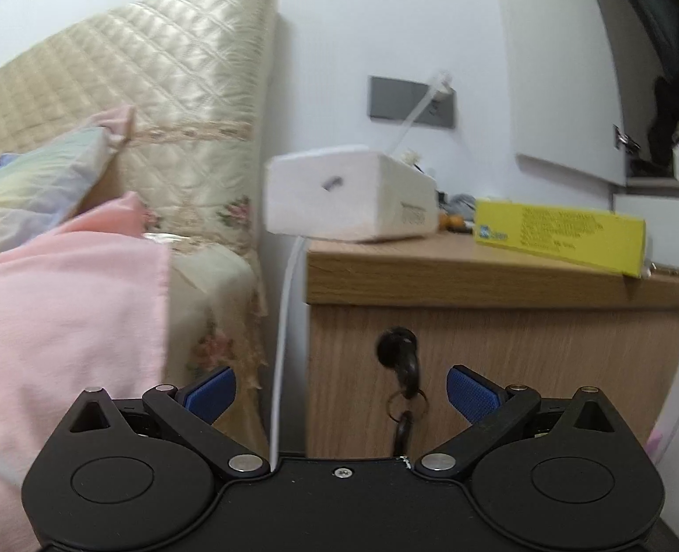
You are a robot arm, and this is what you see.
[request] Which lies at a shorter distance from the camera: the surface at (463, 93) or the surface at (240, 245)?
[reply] The surface at (240, 245).
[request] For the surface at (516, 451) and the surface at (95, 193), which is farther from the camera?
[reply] The surface at (95, 193).
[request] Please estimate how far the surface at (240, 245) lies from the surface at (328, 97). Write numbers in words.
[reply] Thirty-one centimetres.
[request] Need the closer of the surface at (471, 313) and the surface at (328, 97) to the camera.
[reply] The surface at (471, 313).
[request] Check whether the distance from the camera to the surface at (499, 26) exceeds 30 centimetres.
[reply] Yes.
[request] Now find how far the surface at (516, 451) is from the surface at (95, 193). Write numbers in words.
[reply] Fifty-six centimetres.
